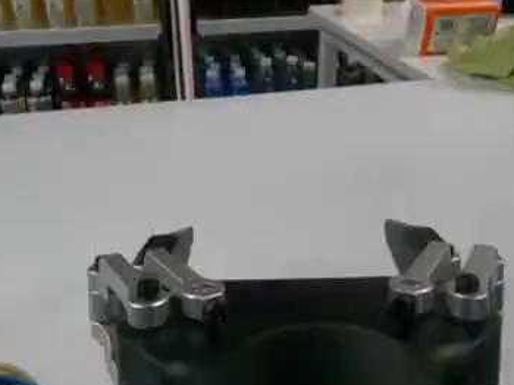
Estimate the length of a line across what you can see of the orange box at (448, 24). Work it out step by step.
Actual size ≈ 15.5 cm
Endpoints: (408, 27), (496, 22)
Apparent size = √((496 - 408)² + (27 - 22)²) = 88 px
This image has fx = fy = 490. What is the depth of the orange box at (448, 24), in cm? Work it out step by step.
Depth = focal length · actual size / apparent size = 490 · 15.5 / 88 = 86.3 cm
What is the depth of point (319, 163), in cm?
49.7
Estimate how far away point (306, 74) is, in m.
1.49
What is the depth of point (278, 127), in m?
0.57
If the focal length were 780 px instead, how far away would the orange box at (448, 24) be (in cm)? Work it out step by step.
Depth = focal length · actual size / apparent size = 780 · 15.5 / 88 = 137.4 cm
